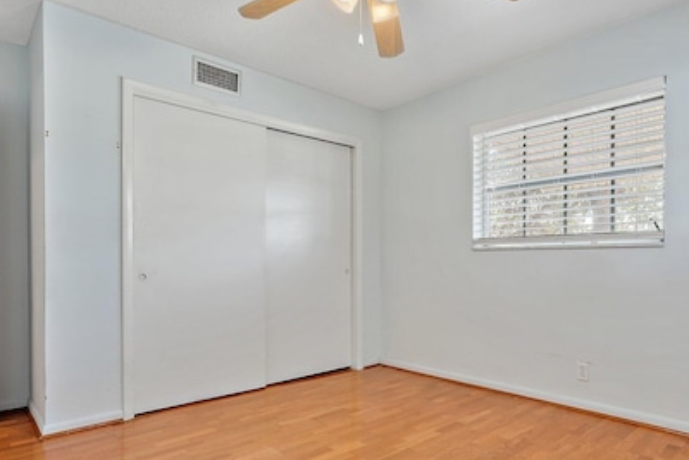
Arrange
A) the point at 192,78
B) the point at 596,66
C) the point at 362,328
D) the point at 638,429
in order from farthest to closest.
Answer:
the point at 362,328 → the point at 192,78 → the point at 596,66 → the point at 638,429

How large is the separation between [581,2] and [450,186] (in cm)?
162

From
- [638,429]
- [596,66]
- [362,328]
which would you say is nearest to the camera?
[638,429]

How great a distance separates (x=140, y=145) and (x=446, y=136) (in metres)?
2.34

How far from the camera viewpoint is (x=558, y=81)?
3032mm

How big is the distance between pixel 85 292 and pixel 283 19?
6.73 ft

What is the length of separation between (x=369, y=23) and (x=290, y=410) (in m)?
2.58

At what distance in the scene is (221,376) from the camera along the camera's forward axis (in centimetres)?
329

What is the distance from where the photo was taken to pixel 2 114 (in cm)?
336

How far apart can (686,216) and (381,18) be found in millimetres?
2011

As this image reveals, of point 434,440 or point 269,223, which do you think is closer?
point 434,440

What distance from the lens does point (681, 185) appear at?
2.36 meters

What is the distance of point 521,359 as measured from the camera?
3.08 metres

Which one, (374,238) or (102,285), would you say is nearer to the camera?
(102,285)

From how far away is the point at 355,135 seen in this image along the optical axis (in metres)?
4.30

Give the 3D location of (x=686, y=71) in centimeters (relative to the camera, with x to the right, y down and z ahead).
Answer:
(199, -91, 242)

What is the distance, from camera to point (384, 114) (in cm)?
450

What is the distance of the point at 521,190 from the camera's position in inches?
128

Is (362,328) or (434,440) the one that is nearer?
(434,440)

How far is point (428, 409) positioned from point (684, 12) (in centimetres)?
288

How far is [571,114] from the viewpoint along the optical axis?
295cm

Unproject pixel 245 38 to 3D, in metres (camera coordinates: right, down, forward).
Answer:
(-0.63, -1.25, 3.19)

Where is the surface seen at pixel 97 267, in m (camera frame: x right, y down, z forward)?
(-1.49, 0.26, 2.89)
